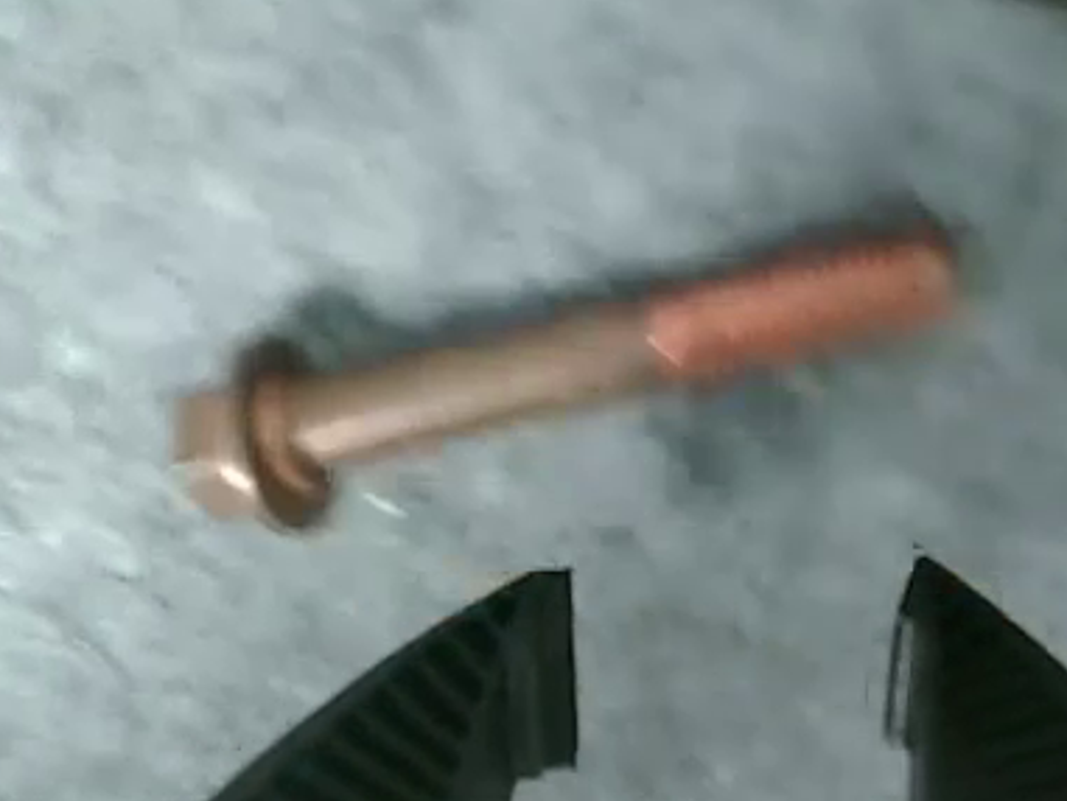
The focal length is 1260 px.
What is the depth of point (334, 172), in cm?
12.0
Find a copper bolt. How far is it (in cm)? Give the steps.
Pixel: (261, 441)
Endpoints: (179, 470), (904, 235)
Size in pixels = sqrt((904 - 179)^2 + (470 - 235)^2) = 762 px
Physical size: about 7.5 cm
Distance = focal length * physical size / size in pixels = 1260 * 7.5 / 762 = 12.4 cm
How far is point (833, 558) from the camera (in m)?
0.137
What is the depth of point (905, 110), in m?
0.109
